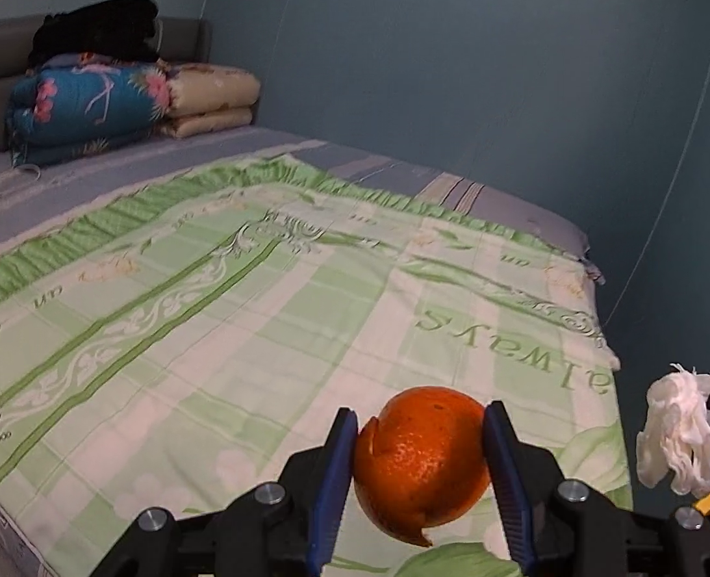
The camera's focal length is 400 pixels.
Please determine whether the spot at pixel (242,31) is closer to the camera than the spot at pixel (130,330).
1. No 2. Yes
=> 1
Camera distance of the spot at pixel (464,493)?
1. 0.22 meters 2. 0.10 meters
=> 2
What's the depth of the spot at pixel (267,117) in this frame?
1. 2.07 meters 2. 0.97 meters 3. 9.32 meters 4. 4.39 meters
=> 1
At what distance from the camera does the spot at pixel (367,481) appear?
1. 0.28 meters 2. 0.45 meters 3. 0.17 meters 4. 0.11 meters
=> 4
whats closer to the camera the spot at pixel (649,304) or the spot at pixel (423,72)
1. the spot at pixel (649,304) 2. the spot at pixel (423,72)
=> 1
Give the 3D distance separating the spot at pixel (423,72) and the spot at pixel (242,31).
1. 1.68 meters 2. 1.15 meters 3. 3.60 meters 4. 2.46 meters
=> 2
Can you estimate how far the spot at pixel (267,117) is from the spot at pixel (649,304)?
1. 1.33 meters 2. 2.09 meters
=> 2
